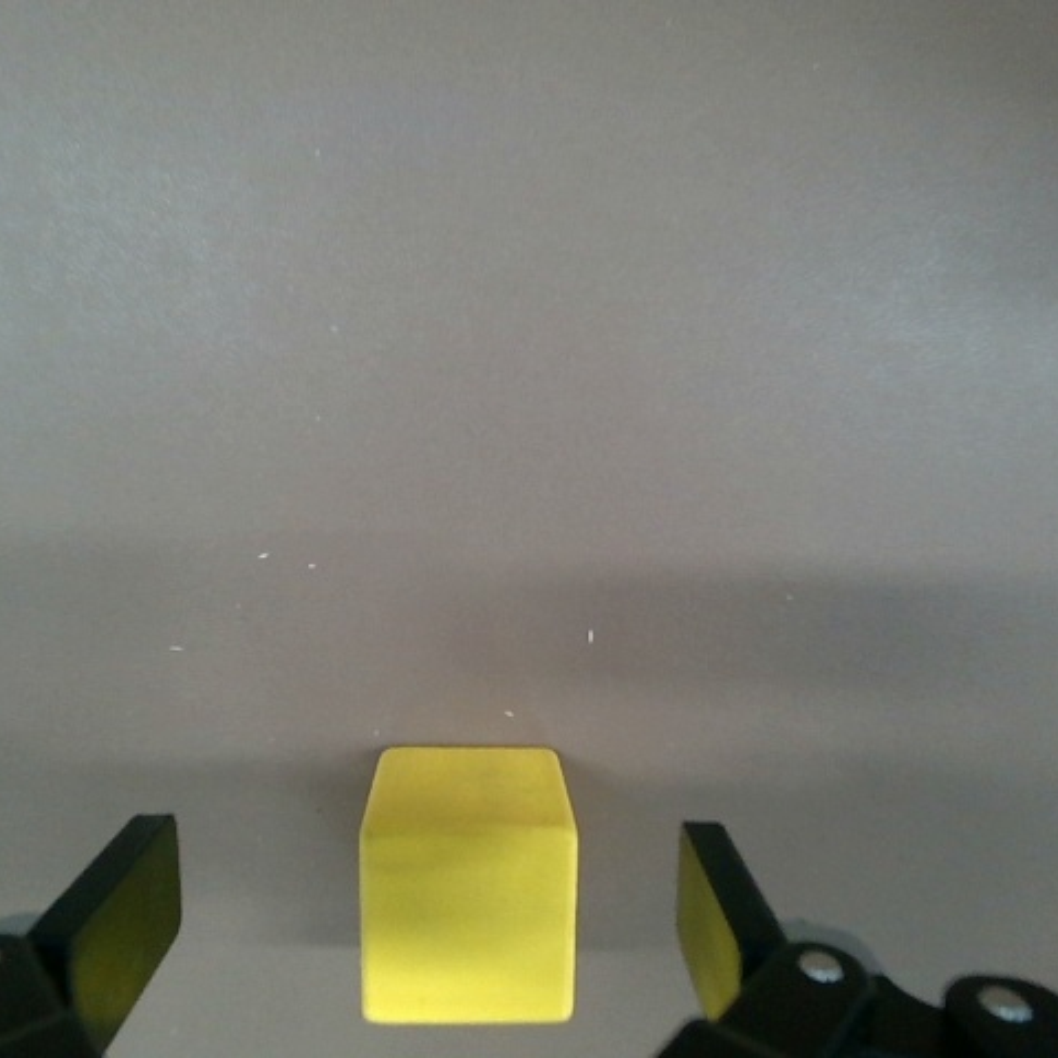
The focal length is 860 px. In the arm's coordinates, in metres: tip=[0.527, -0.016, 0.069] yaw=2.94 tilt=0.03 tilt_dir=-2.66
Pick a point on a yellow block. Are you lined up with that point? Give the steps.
Yellow block: pixel (470, 843)
Going straight down, the gripper lands at: (445, 724)
Gap right in the image ≈ 0.006 m
Gap up in the image ≈ -0.010 m
Image right, in the arm's axes = (cos(yaw), sin(yaw)) = (cos(2.94), sin(2.94)) = (-0.980, 0.200)
Image up, in the arm's axes = (-sin(yaw), cos(yaw)) = (-0.200, -0.980)
Move = gap right × image right + gap up × image up = 0.006 × (-0.980, 0.200) + (-0.010) × (-0.200, -0.980) = (-0.004, 0.011) m
New position = tip + move = (0.527, -0.016) + (-0.004, 0.011) = (0.523, -0.005) m
Distance to move = √((-0.004)² + 0.011²) = 0.012 m
Lined up (within 0.02 m)? 0.012 < 0.02, so yes
